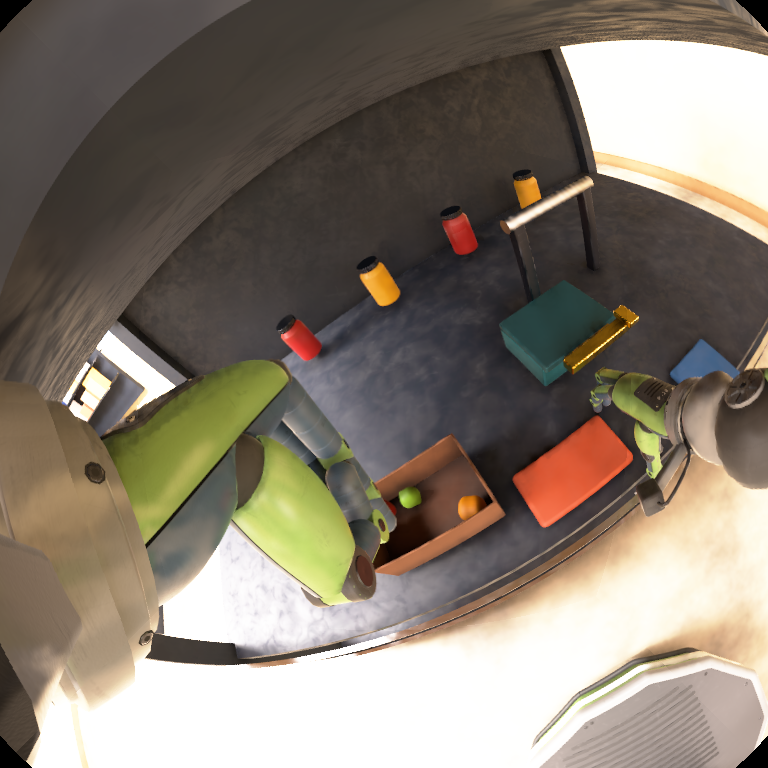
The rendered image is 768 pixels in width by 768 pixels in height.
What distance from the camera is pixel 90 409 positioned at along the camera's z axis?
271.8 cm

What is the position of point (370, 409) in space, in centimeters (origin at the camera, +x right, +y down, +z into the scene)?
(-2.7, 5.1, 62.9)

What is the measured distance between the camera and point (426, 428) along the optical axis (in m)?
0.537

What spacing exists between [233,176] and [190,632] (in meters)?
2.058

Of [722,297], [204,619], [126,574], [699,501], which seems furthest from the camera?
[204,619]

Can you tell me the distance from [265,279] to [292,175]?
28.6cm

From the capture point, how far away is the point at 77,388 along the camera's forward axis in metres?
2.573

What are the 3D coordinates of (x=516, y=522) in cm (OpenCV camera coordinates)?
(17.9, 18.7, 37.0)

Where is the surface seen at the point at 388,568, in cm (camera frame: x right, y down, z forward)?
(0.6, 24.0, 36.0)

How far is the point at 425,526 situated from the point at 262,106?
474mm

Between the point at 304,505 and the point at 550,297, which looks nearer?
the point at 304,505

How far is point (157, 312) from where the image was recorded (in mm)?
707

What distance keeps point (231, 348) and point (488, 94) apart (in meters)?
1.063

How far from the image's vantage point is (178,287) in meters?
0.692

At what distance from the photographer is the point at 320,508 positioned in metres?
0.082

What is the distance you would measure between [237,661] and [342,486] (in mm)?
630

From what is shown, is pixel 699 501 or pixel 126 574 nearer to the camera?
pixel 126 574

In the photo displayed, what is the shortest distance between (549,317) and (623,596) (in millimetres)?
814

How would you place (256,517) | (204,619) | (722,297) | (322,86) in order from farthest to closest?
1. (204,619)
2. (722,297)
3. (322,86)
4. (256,517)

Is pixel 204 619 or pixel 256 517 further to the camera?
pixel 204 619

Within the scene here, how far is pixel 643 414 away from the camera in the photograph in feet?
0.740

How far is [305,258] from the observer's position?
0.771 m

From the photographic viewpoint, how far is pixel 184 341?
791 millimetres
